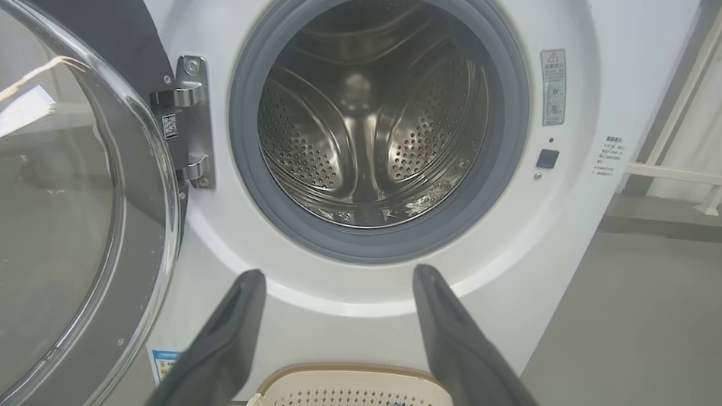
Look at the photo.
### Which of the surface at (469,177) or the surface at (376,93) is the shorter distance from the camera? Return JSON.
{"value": "surface at (469,177)"}

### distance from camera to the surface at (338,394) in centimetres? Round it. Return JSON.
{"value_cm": 54}

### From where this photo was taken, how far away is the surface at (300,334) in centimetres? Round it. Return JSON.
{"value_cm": 51}

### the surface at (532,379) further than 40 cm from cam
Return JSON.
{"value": true}

